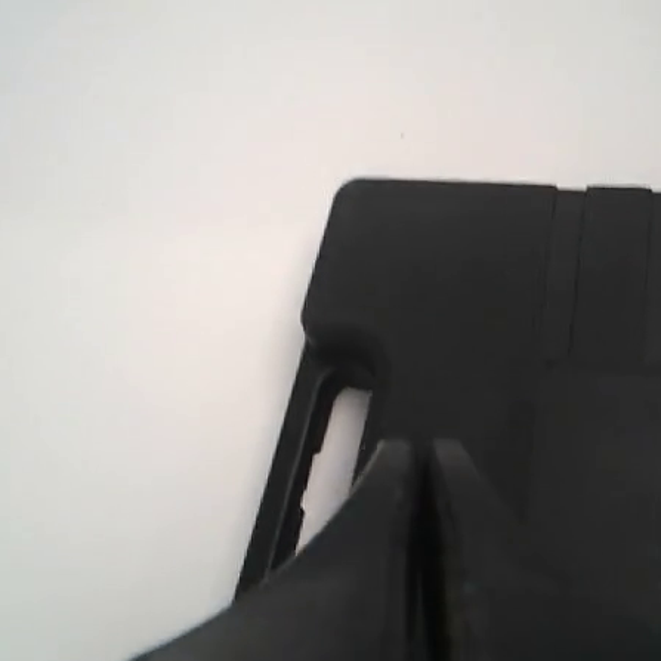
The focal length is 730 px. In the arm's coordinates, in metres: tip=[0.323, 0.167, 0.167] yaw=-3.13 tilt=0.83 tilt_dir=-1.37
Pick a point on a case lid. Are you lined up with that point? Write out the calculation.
Case lid: pixel (590, 339)
Going straight down, the gripper lands at: (502, 618)
Offset right in the picture ≈ 0.042 m
Offset up in the picture ≈ 0.095 m
Picture right, in the arm's axes = (cos(yaw), sin(yaw)) = (cos(-3.13), sin(-3.13)) = (-1.000, -0.012)
Picture up, in the arm's axes = (-sin(yaw), cos(yaw)) = (0.012, -1.000)
Move = offset right × picture right + offset up × picture up = 0.042 × (-1.000, -0.012) + 0.095 × (0.012, -1.000) = (-0.041, -0.096) m
Goal = tip + move = (0.323, 0.167) + (-0.041, -0.096) = (0.282, 0.071) m
Distance to move = √((-0.041)² + (-0.096)²) = 0.104 m
Lined up (within 0.02 m)? 0.104 ≥ 0.02, so no
